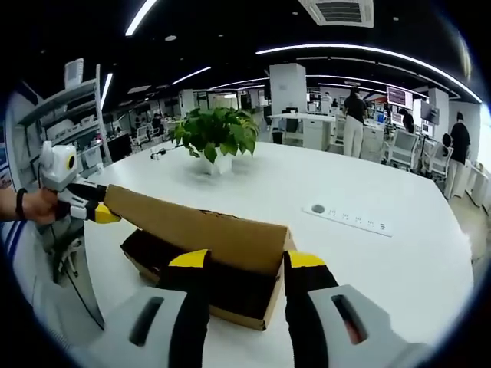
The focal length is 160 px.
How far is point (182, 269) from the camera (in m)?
0.079
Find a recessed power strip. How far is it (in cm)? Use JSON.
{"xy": [347, 218], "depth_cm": 38.4}
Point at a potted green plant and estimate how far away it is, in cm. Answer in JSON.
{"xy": [213, 134], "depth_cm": 57.7}
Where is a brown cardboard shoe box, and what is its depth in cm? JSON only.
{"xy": [246, 247], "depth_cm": 11.4}
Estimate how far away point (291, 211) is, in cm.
44.4
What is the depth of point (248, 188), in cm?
57.8
